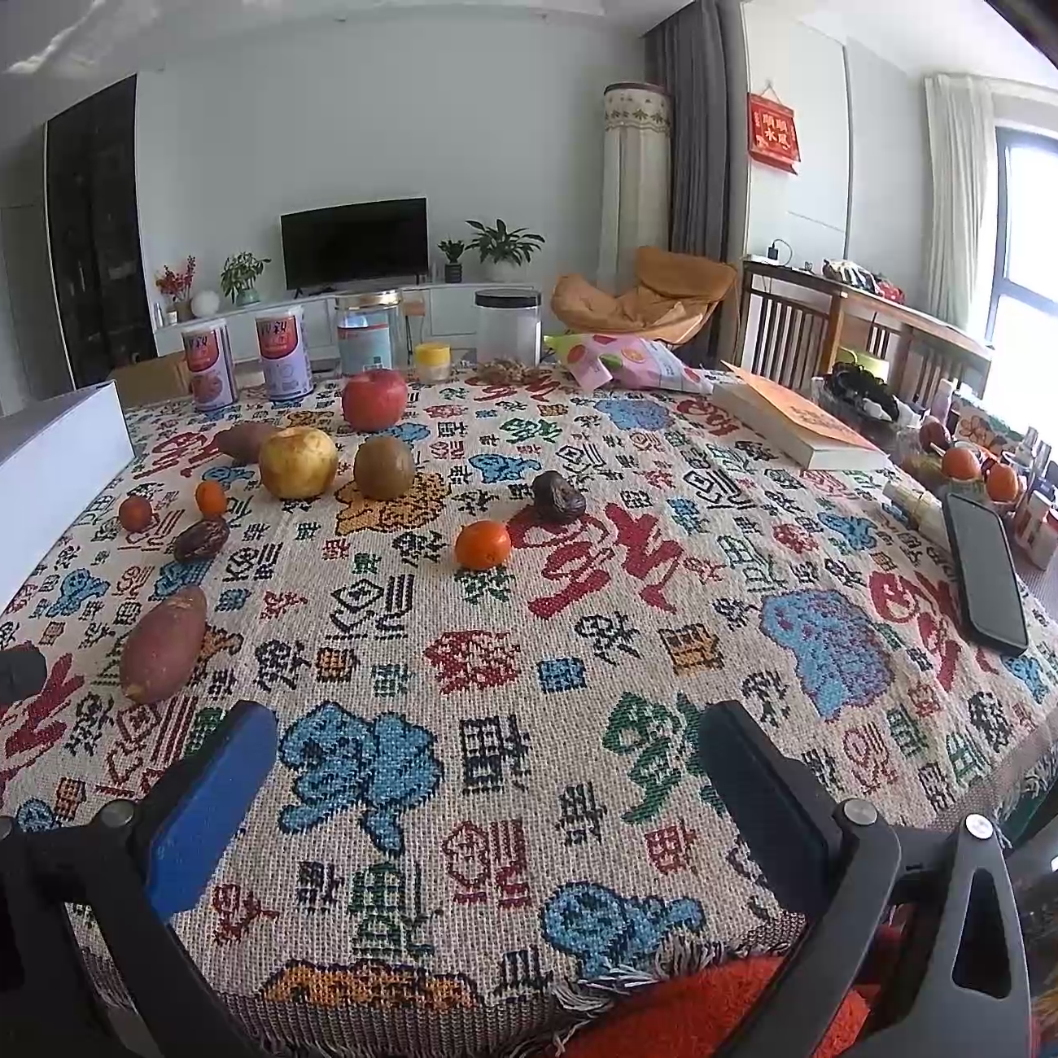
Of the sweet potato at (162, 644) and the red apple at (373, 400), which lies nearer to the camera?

the sweet potato

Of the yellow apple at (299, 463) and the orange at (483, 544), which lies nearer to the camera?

the orange

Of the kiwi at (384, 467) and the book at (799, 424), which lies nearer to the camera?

the kiwi

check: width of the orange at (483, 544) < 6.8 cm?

yes

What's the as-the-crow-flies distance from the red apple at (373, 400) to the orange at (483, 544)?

0.240 m

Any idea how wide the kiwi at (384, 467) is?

0.046 m

